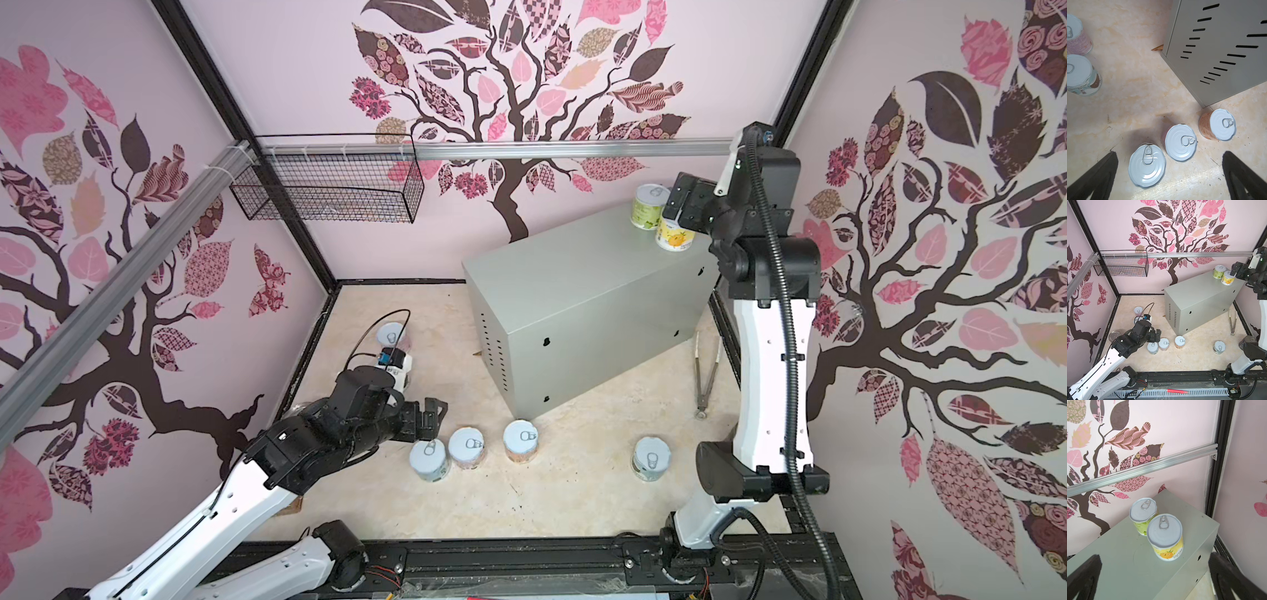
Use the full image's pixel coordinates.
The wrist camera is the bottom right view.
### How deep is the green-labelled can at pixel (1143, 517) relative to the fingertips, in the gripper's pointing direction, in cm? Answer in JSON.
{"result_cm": 15.5}

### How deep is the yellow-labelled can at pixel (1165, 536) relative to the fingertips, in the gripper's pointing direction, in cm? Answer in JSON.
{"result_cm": 10.3}

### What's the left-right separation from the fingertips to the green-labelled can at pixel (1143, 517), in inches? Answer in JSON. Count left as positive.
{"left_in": 0.9}

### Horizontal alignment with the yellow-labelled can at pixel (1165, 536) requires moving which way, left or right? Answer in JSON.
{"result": "right"}

